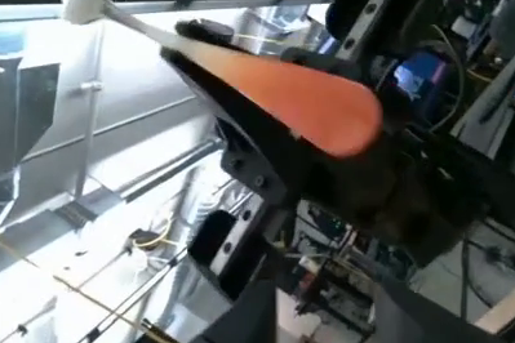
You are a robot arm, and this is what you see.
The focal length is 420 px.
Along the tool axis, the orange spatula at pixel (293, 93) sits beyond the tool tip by 34 millimetres.
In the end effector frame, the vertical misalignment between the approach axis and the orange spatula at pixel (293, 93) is 48 millimetres up.
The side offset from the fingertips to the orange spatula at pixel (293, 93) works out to 7 millimetres to the left.
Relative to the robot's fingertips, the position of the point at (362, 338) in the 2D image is lower.
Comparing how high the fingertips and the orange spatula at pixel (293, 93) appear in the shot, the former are lower.
